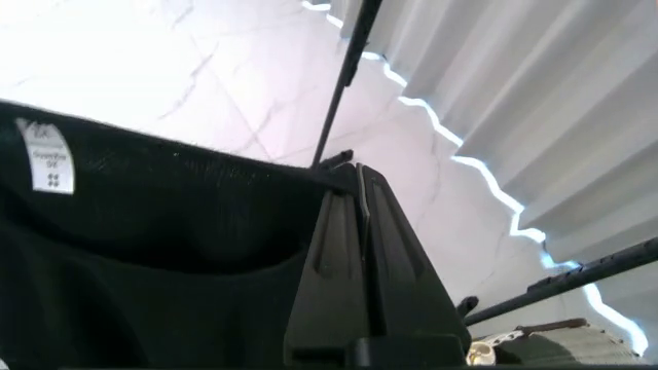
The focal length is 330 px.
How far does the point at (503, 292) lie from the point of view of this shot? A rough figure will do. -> 1.22 meters
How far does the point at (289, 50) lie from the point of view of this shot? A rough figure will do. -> 1.69 meters
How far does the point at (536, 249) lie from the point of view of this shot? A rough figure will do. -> 1.35 meters
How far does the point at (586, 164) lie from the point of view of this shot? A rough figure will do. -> 1.11 meters
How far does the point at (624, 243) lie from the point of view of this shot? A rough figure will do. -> 1.09 meters
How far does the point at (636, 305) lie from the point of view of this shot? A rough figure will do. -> 1.15 meters
